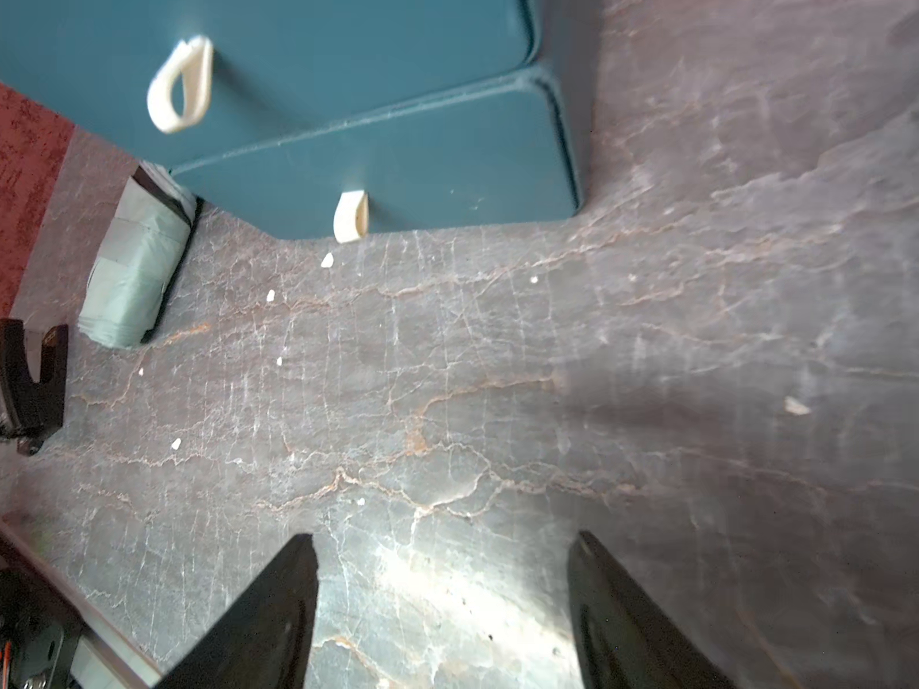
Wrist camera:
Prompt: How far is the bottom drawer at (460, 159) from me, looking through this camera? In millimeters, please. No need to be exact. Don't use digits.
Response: One hundred thirty-seven millimetres

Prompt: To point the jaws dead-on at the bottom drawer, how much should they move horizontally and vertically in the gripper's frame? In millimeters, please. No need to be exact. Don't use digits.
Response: Right by seven millimetres, up by seventy-nine millimetres

